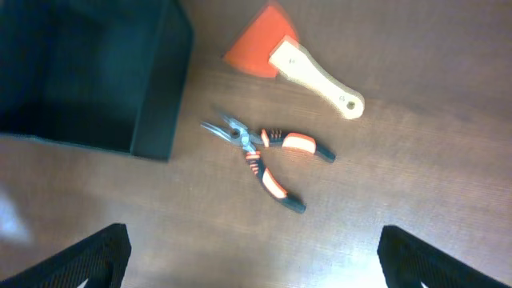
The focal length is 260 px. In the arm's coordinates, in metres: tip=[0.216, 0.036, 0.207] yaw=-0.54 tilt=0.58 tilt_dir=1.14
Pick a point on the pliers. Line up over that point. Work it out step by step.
Pliers: pixel (273, 137)
Where the gripper would land: (267, 198)
Error right in the picture ≈ 0.008 m
Error up in the picture ≈ 0.072 m
Picture right, in the arm's axes = (cos(yaw), sin(yaw)) = (cos(-0.54), sin(-0.54)) = (0.858, -0.514)
Picture up, in the arm's axes = (-sin(yaw), cos(yaw)) = (0.514, 0.858)
Move = error right * picture right + error up * picture up = 0.008 * (0.858, -0.514) + 0.072 * (0.514, 0.858) = (0.044, 0.058) m
Goal = tip + move = (0.216, 0.036) + (0.044, 0.058) = (0.260, 0.094) m
Length of the move = sqrt(0.044^2 + 0.058^2) = 0.073 m
Lined up before moving (within 0.02 m)? 0.073 >= 0.02, so no
